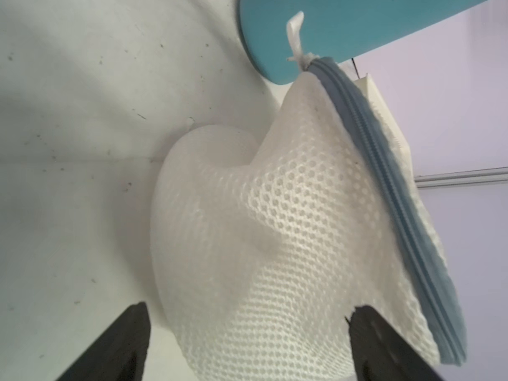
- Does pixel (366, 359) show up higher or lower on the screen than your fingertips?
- lower
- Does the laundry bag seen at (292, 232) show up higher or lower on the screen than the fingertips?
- higher
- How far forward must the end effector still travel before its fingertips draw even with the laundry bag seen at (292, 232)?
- 2.7 cm
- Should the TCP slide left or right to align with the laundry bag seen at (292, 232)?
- right
